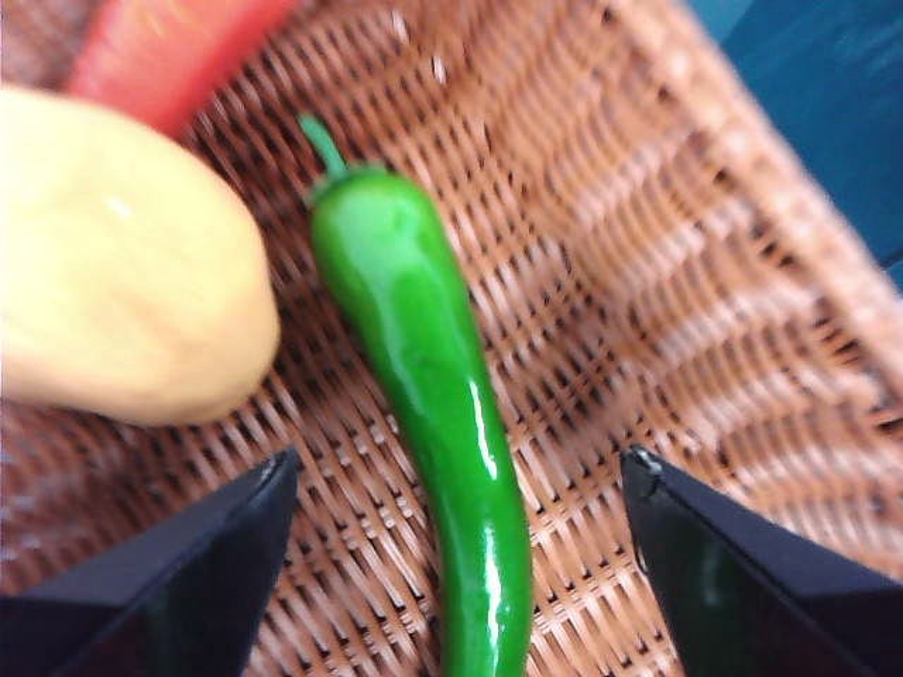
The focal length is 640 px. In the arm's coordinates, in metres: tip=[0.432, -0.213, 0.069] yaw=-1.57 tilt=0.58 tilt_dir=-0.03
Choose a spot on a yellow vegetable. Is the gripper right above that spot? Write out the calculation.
Yellow vegetable: pixel (120, 270)
Going straight down, the gripper lands at: (460, 470)
Gap right in the picture ≈ -0.066 m
Gap up in the picture ≈ 0.038 m
Picture right, in the arm's axes = (cos(yaw), sin(yaw)) = (cos(-1.57), sin(-1.57)) = (0.001, -1.000)
Picture up, in the arm's axes = (-sin(yaw), cos(yaw)) = (1.000, 0.001)
Move = gap right × picture right + gap up × picture up = -0.066 × (0.001, -1.000) + 0.038 × (1.000, 0.001) = (0.038, 0.066) m
Target = tip + move = (0.432, -0.213) + (0.038, 0.066) = (0.470, -0.147) m
Length of the move = √(0.038² + 0.066²) = 0.076 m
Lined up (within 0.02 m)? 0.076 ≥ 0.02, so no
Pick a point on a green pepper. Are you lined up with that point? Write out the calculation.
Green pepper: pixel (431, 425)
Going straight down, the gripper lands at: (460, 470)
Gap right in the picture ≈ -0.007 m
Gap up in the picture ≈ 0.010 m
Picture right, in the arm's axes = (cos(yaw), sin(yaw)) = (cos(-1.57), sin(-1.57)) = (0.001, -1.000)
Picture up, in the arm's axes = (-sin(yaw), cos(yaw)) = (1.000, 0.001)
Move = gap right × picture right + gap up × picture up = -0.007 × (0.001, -1.000) + 0.010 × (1.000, 0.001) = (0.010, 0.007) m
Target = tip + move = (0.432, -0.213) + (0.010, 0.007) = (0.442, -0.206) m
Length of the move = √(0.010² + 0.007²) = 0.012 m
Lined up (within 0.02 m)? 0.012 < 0.02, so yes
